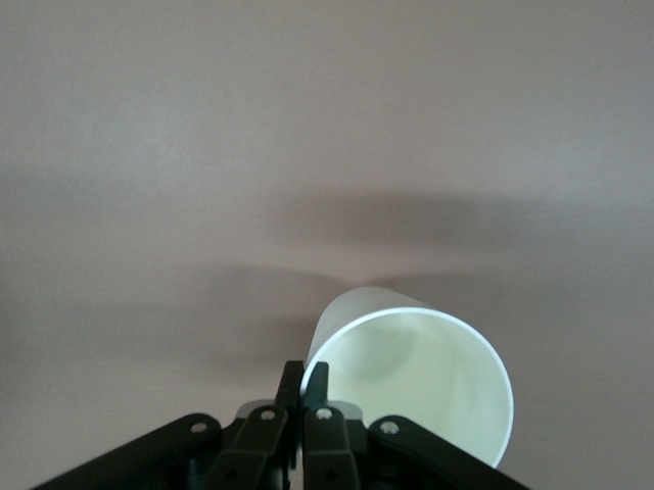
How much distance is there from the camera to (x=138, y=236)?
0.233m

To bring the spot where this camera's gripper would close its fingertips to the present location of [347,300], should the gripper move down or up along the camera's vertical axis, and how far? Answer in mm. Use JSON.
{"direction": "up", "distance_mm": 35}

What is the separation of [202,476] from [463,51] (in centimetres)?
23.7

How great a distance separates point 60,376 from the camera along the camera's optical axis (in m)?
0.245

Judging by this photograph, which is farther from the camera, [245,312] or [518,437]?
[518,437]

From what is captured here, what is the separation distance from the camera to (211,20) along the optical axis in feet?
0.706

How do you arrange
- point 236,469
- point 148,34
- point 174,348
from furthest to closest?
point 174,348 > point 148,34 > point 236,469

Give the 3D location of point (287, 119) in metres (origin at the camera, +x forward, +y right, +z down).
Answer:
(0.226, -0.024, -0.074)

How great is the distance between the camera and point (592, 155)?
9.30 inches

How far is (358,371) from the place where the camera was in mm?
232

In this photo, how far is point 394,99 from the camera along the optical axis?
8.91 inches

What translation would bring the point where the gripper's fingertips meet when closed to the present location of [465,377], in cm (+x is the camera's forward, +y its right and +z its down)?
(1.6, 7.2, -0.4)

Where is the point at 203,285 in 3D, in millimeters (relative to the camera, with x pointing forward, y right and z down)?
(239, -76, 22)

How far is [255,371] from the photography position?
0.818ft

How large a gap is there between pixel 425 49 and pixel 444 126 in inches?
1.72

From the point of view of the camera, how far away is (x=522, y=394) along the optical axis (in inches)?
10.24

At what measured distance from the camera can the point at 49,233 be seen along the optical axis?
0.756 ft

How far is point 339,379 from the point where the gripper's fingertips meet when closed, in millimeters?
70

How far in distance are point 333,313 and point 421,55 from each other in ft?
0.501

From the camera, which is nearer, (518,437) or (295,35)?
(295,35)

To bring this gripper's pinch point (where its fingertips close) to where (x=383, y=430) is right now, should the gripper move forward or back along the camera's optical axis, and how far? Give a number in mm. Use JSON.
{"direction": "back", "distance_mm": 55}

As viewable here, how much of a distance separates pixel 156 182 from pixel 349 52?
0.435 feet

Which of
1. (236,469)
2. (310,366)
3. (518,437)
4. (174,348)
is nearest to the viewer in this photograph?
(236,469)

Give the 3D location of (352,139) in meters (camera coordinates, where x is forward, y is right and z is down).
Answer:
(0.229, 0.013, -0.064)

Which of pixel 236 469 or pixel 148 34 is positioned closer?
pixel 236 469

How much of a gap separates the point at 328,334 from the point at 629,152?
21.9cm

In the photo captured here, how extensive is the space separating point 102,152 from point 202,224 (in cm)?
6.9
